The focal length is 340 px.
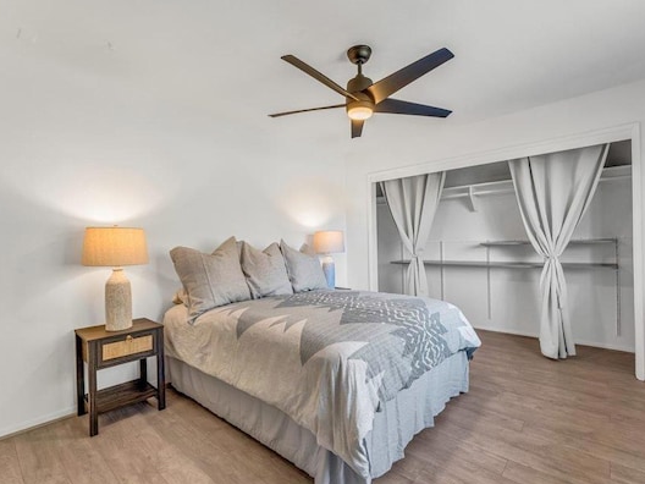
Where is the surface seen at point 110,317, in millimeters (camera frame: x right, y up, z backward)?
(-1508, -536, -2461)

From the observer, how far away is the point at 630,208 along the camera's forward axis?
144 inches

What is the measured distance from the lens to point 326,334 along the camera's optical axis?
6.25 ft

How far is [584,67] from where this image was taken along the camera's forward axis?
265 cm

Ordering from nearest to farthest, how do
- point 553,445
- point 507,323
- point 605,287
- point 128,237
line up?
point 553,445 → point 128,237 → point 605,287 → point 507,323

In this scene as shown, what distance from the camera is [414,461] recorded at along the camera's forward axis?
75.8 inches

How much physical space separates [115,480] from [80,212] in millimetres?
1861

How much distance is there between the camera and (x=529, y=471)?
5.91ft

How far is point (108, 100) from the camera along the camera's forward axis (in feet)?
9.20

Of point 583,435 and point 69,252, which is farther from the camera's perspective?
point 69,252

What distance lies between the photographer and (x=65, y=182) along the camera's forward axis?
2.58 meters

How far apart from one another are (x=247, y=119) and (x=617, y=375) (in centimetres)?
428

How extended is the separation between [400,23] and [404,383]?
6.99 feet

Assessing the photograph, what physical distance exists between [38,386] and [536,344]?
4774mm

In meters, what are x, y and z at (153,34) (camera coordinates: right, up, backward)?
(-1.08, 1.32, -2.20)

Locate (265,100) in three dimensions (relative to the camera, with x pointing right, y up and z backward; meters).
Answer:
(-0.53, 1.31, -3.19)

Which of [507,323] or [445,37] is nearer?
[445,37]

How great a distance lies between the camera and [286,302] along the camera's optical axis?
2788 millimetres

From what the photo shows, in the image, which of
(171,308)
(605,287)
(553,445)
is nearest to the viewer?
(553,445)

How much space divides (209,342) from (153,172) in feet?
5.34

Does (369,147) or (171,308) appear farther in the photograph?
(369,147)

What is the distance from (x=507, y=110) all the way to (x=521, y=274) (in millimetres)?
2072

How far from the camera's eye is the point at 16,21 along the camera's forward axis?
2.07m
